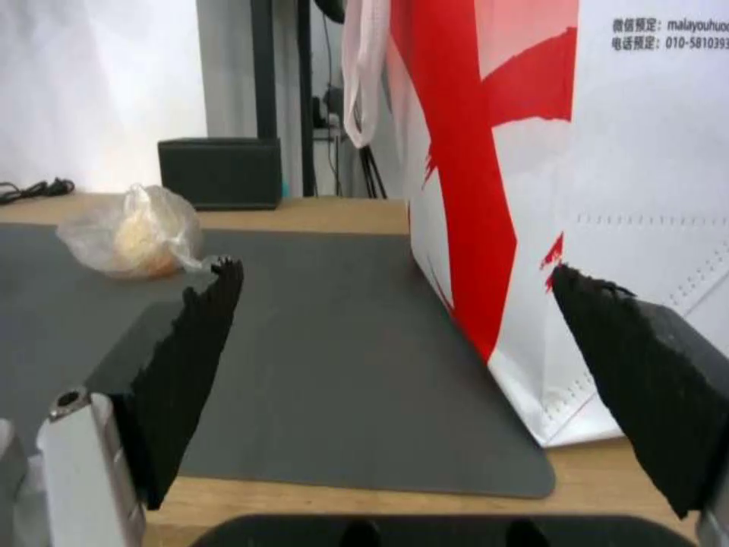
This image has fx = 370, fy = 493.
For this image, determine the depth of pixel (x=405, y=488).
18.0 centimeters

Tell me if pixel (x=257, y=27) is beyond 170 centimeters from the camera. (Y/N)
N

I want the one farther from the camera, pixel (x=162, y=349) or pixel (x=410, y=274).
Pixel (x=410, y=274)

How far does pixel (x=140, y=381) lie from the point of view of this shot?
7.5 centimeters

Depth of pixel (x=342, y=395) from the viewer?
24.0 centimeters

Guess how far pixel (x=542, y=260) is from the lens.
18.2 centimeters

